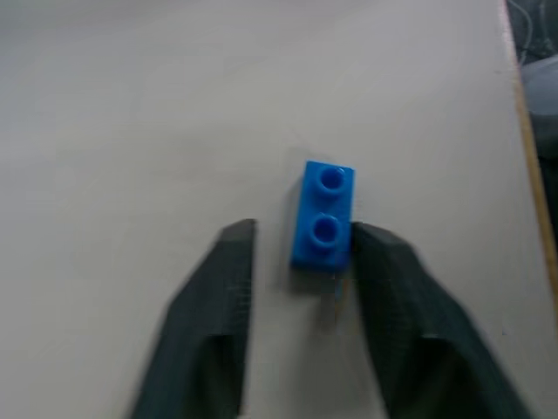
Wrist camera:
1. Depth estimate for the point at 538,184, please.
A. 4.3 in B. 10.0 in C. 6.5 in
A
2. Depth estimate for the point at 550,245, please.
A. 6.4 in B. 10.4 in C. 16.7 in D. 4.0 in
D
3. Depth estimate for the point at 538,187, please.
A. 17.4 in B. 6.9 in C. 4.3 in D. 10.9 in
C
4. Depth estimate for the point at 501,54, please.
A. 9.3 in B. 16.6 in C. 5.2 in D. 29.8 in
C
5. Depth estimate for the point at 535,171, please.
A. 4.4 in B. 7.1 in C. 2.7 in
A
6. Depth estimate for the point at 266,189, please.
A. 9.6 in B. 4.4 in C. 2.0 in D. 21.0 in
B
